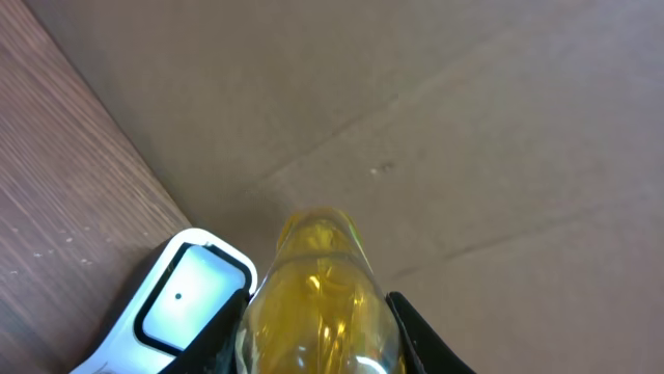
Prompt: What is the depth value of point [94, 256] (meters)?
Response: 0.28m

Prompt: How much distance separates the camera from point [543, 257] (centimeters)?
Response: 26cm

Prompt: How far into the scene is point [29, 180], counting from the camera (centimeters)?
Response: 27cm

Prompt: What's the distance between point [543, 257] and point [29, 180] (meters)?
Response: 0.41m

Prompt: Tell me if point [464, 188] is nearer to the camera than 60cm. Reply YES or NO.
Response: YES

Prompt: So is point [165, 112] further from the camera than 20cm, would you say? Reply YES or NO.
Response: YES

